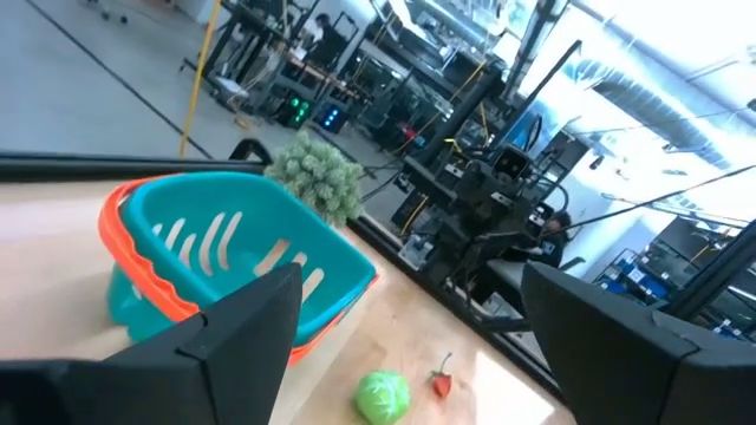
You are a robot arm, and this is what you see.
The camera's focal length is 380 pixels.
### If you stood in front of the camera facing into its lens, which hand would be on the side of the basket near (201,229): left or right?
right

### If you pull the basket near (201,229) toward the centre of the photo, on which side of it are you, right or left?
right

